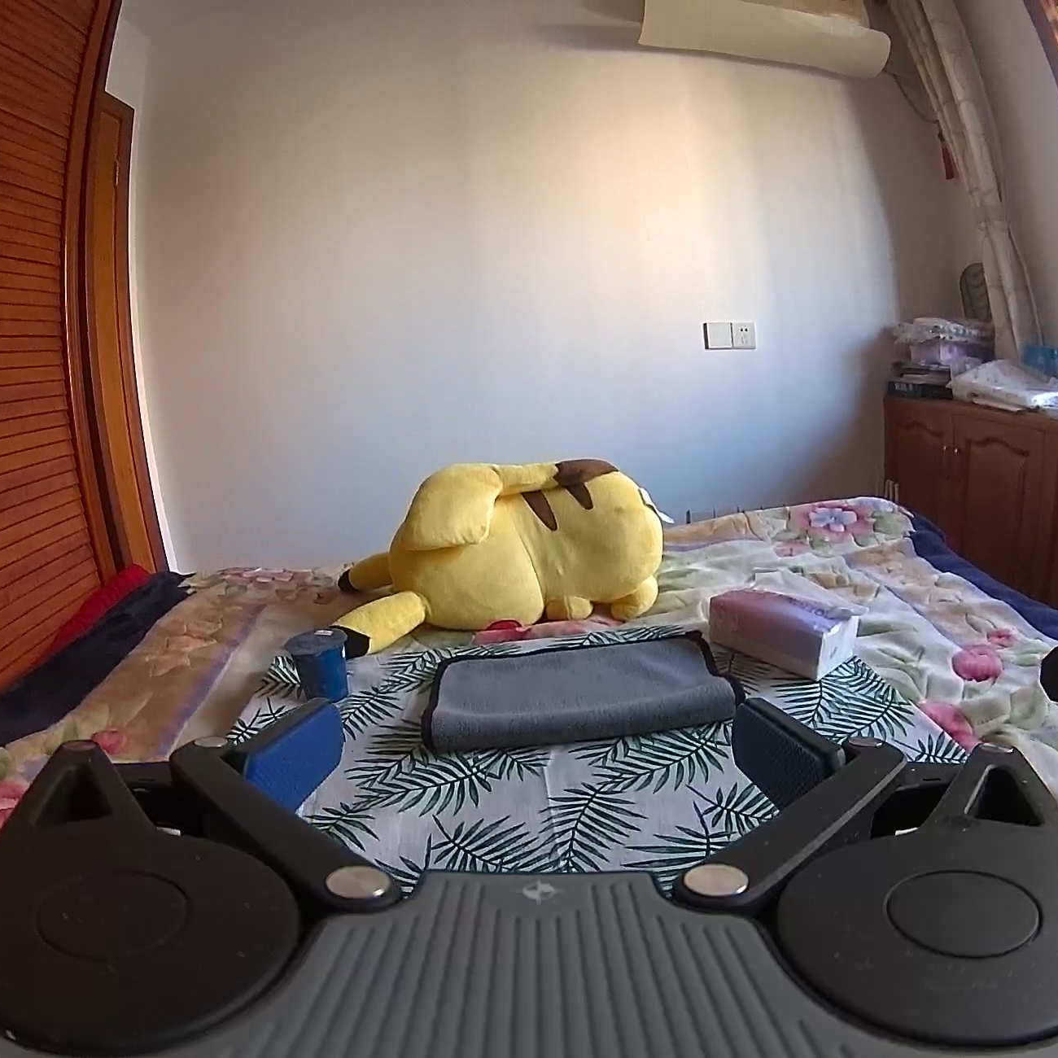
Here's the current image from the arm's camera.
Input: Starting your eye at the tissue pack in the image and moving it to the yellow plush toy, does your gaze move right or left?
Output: left
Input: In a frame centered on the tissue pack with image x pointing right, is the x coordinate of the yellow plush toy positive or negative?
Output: negative
